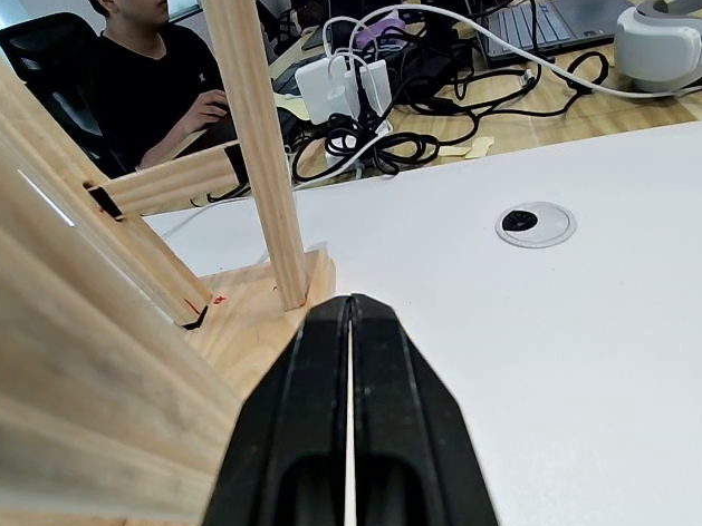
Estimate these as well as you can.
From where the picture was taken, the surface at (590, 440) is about 17 centimeters away.
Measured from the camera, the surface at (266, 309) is 26 centimeters away.
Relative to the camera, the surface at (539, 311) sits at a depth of 23 centimeters.
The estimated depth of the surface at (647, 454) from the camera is 16 centimeters.
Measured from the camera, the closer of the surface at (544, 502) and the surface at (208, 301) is the surface at (544, 502).
